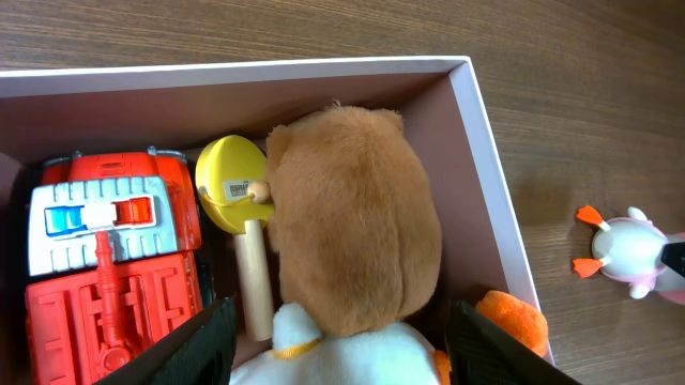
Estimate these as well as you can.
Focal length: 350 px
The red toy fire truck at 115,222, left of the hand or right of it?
Left.
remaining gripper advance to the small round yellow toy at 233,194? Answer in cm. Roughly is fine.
8cm.
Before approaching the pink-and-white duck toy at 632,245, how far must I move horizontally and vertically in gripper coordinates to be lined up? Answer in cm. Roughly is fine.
Right by 23cm, then down by 9cm.
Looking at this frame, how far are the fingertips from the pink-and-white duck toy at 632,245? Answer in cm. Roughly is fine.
30cm.
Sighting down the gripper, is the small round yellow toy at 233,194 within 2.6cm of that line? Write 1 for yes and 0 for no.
0
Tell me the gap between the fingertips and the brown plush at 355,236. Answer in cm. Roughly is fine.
5cm.
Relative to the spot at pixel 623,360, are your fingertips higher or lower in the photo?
Higher.
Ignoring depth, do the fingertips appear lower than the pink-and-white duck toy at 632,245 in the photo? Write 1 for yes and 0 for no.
1.
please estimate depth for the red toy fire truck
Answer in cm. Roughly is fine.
11cm.
